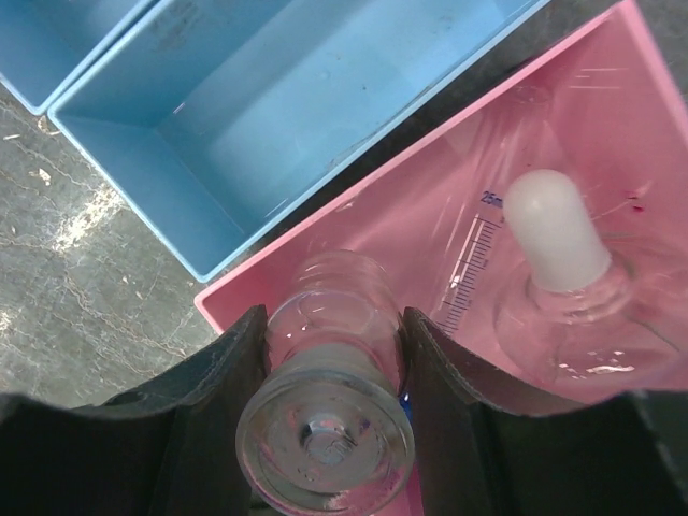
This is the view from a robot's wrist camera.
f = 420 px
Give me the longest visible dimension of the white stopper.
A) 4.1 inches B) 2.1 inches
Answer: B
I'd like the distance from the camera to the white stopper.
A) 13.7 inches B) 61.2 inches C) 6.5 inches D) 28.9 inches
Answer: C
